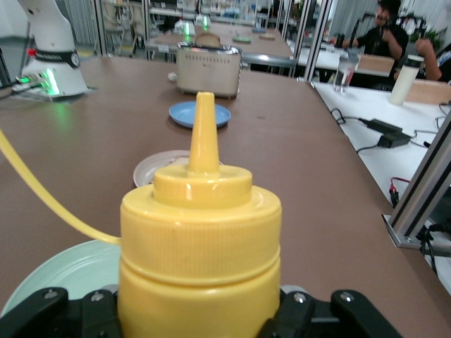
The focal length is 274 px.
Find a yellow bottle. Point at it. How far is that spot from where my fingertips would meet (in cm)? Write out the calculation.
Where the fingertips would meet: at (209, 269), depth: about 16.4 cm
Yellow bottle: at (199, 261), depth: about 8.0 cm
Ahead = object depth - fingertip depth = 8.0 - 16.4 = -8.4 cm
Right of the fingertips: about 0.3 cm
Down from the fingertips: about -3.3 cm
Distance = sqrt(ahead^2 + right^2 + down^2) = sqrt((-8.4)^2 + 0.3^2 + (-3.3)^2) = 9.0 cm
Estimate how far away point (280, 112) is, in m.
1.033
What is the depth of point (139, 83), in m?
1.151
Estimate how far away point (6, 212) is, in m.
0.467
